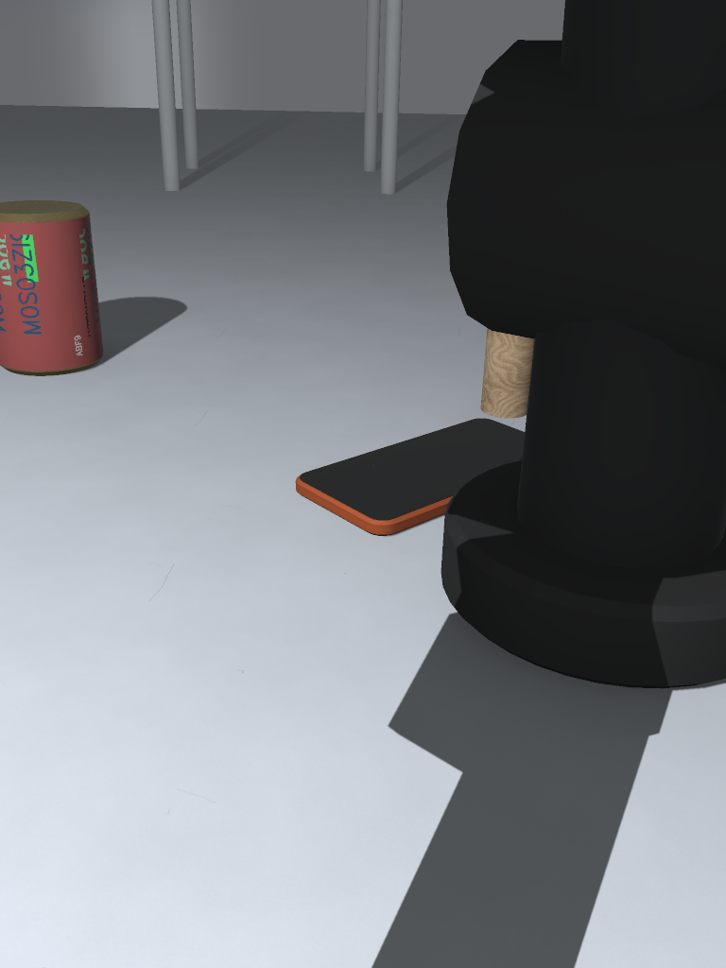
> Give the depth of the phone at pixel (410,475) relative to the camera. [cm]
47.0
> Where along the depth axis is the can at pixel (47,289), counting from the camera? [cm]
60.5
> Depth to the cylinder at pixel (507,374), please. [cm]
56.4
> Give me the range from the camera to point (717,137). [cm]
26.0
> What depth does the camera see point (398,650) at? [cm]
34.2
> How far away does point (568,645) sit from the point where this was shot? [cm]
32.1
